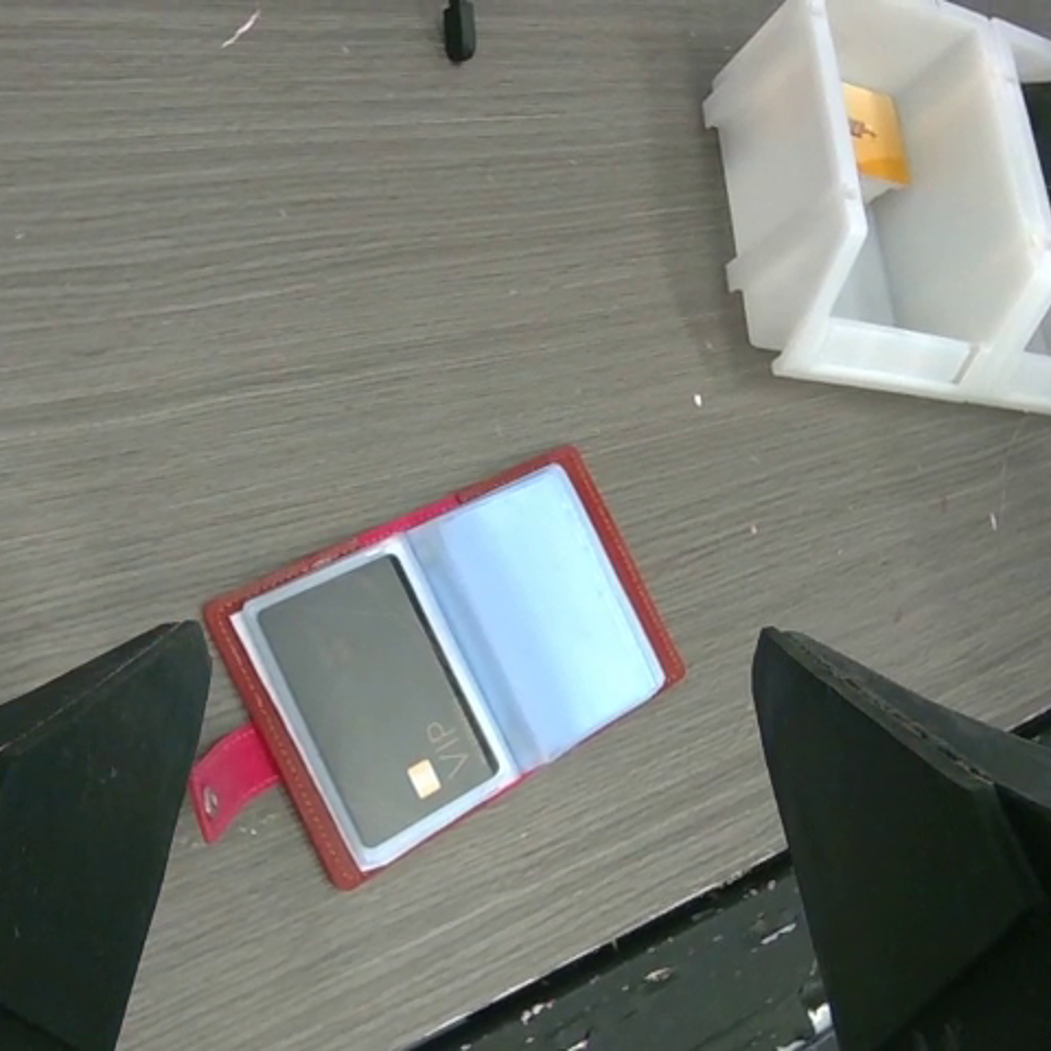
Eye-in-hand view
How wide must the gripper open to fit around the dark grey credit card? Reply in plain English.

It's about 2.1 in across.

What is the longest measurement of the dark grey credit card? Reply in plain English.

About 3.3 in, I think.

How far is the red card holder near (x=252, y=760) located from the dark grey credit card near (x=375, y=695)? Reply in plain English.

Around 1.8 in, point to point.

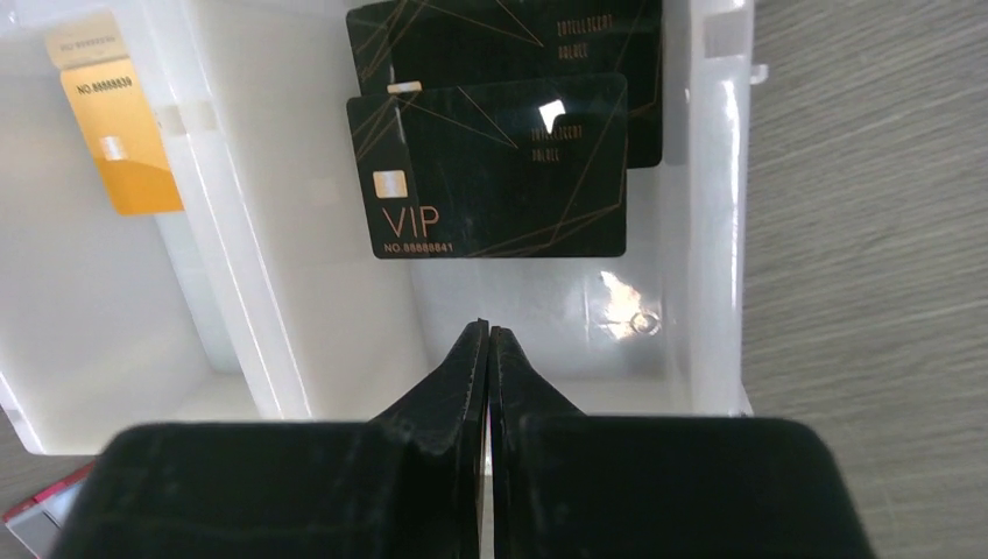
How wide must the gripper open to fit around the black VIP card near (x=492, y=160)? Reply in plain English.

It's about 1.9 in across.

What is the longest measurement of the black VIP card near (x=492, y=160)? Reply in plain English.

About 3.1 in, I think.

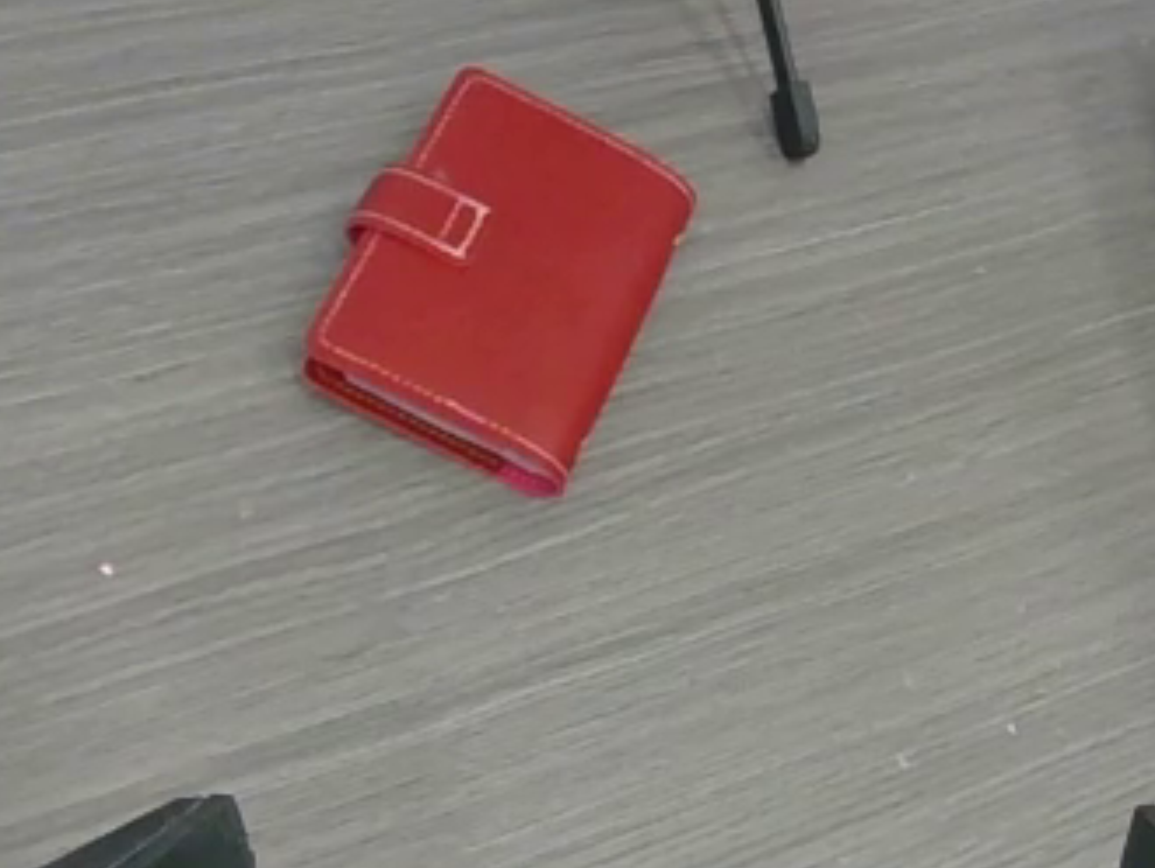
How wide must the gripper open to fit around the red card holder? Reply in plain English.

It's about 3.1 in across.

